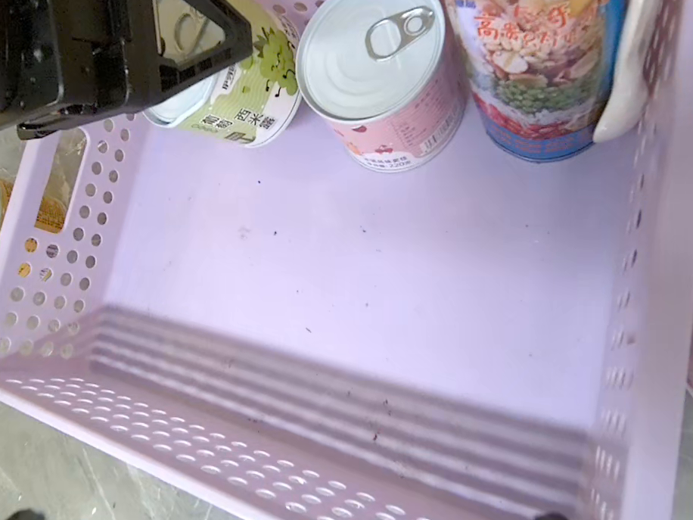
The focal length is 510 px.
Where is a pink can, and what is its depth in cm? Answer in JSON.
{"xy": [376, 73], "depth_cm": 24.7}
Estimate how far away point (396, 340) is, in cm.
27.4
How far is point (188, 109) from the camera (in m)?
0.26
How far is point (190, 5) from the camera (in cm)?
21.4
